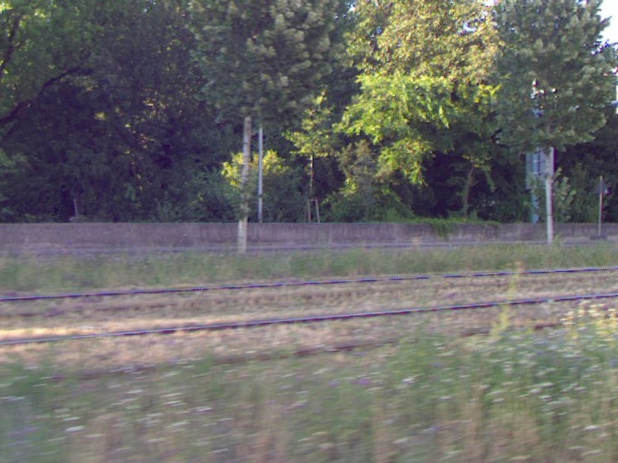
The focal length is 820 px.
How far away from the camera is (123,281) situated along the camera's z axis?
11.7m

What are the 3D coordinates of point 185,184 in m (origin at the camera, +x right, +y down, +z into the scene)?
(-4.51, -1.66, 29.52)

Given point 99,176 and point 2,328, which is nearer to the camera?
point 2,328

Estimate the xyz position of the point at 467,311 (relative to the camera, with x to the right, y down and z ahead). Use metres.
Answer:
(1.71, 0.85, 9.69)

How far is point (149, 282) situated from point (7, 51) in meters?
15.2

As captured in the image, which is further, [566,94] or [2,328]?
[566,94]

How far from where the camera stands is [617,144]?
46.6 meters

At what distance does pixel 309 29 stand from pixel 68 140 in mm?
14002

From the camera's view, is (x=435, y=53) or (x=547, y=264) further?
(x=435, y=53)

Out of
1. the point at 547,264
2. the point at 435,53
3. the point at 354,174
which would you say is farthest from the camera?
the point at 435,53

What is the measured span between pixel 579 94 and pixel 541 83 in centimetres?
118

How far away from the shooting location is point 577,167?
4531 cm

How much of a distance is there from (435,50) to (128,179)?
20060 millimetres

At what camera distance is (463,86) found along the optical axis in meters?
40.4

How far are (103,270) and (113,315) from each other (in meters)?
3.75

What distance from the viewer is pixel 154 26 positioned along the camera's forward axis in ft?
98.8

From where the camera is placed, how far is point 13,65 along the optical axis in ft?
84.7

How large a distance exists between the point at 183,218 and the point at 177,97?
161 inches

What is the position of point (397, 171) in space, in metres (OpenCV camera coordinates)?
(3.93, -2.71, 38.91)

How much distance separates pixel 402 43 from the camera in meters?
43.2

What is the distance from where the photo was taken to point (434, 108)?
122ft

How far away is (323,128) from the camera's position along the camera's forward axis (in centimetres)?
3884

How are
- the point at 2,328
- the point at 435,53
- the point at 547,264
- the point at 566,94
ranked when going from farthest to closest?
the point at 435,53 > the point at 566,94 > the point at 547,264 > the point at 2,328
